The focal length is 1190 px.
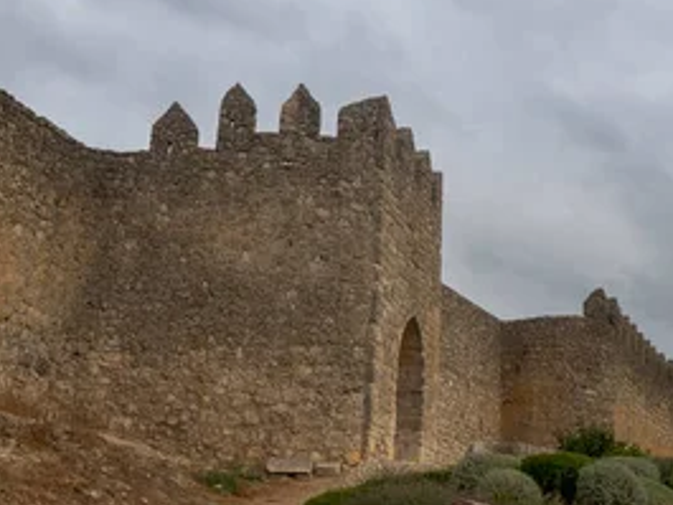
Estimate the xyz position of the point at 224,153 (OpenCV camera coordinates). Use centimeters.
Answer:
(-175, -158, 1923)

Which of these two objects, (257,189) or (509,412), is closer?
(257,189)

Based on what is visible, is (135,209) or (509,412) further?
(509,412)

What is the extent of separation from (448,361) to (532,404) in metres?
4.35

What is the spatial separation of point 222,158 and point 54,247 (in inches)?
114

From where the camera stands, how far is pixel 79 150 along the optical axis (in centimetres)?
1906

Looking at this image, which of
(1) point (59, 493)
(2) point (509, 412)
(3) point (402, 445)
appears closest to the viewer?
(1) point (59, 493)

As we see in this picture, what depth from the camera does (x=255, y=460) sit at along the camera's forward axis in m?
18.0

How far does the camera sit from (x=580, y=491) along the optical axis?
45.6 ft

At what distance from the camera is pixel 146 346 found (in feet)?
61.5

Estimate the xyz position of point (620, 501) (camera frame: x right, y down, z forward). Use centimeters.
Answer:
(326, 287, 1345)

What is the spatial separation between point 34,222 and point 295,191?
383 centimetres

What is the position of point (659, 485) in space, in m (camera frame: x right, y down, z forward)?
(4.04, 2.94, 14.64)

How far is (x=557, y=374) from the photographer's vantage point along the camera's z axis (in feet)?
86.9

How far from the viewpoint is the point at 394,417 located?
766 inches

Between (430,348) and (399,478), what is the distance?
6.25m

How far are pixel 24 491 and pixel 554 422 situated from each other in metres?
15.4

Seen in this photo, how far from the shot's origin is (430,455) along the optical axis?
2100 cm

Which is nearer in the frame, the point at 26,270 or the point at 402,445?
the point at 26,270

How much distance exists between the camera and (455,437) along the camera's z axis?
76.2 ft

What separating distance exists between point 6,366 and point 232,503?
148 inches

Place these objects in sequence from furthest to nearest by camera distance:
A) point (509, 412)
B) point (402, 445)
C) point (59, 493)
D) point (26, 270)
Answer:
1. point (509, 412)
2. point (402, 445)
3. point (26, 270)
4. point (59, 493)

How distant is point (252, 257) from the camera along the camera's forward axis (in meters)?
18.7
